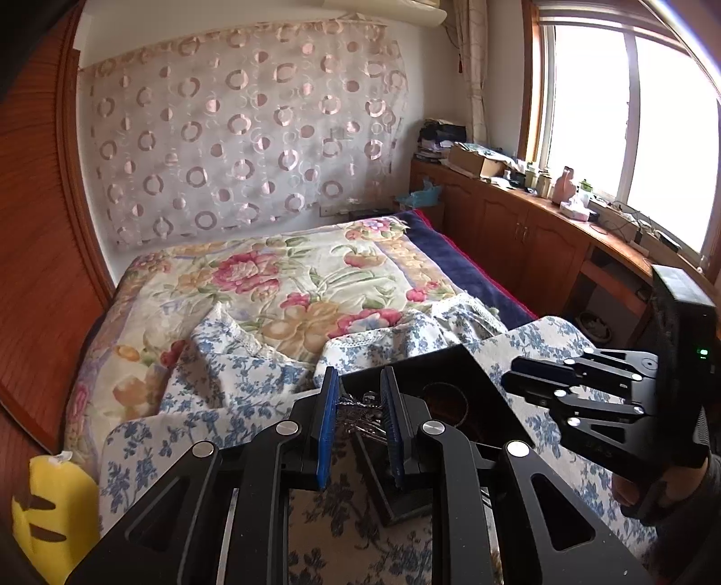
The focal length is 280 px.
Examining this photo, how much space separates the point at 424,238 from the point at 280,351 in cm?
86.6

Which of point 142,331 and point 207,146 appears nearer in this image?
point 142,331

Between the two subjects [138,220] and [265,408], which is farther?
[138,220]

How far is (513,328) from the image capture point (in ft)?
2.55

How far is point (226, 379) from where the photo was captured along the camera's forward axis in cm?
52.5

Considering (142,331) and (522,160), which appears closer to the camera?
(142,331)

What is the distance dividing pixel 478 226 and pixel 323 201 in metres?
1.11

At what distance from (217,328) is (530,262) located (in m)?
1.45

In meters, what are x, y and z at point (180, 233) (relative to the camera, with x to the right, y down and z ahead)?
(-1.269, -0.517, 1.613)

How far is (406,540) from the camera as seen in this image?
16.0 cm

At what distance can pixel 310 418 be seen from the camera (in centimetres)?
8.6

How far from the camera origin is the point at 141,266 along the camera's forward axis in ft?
3.04

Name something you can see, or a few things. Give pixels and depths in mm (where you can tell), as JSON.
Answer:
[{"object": "flowered quilt", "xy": [288, 279], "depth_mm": 952}, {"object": "yellow plush toy", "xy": [49, 508]}, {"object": "silver chain", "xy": [360, 414]}]

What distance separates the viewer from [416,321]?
0.69 m

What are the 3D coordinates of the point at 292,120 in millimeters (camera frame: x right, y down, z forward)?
(-445, -1226, 1494)

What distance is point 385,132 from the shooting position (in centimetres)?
174.3

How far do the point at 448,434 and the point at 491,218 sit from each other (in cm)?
164.4

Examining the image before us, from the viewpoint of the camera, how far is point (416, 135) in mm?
1851
